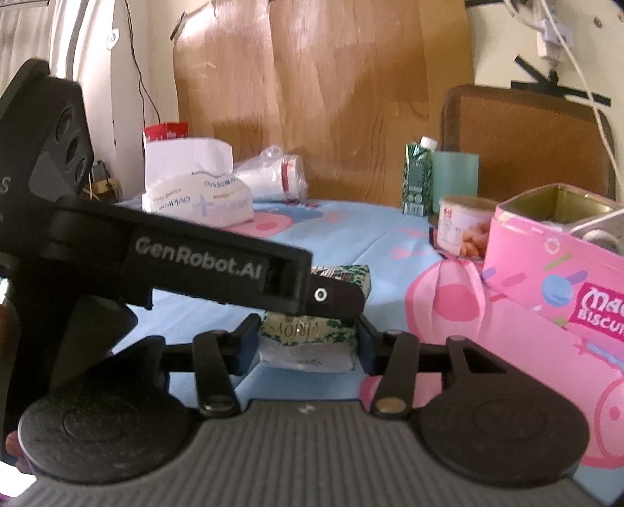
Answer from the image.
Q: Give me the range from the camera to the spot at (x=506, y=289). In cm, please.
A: Estimated at 19.8 centimeters.
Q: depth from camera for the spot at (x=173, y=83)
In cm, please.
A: Around 68.7 centimeters.
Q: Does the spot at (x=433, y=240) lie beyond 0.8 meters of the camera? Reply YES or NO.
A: NO.
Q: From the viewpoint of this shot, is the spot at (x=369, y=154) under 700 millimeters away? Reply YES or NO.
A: YES.
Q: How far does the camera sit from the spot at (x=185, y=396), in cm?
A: Its depth is about 12.2 centimeters.
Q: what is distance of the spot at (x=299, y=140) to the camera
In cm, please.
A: 59.0 centimeters from the camera.
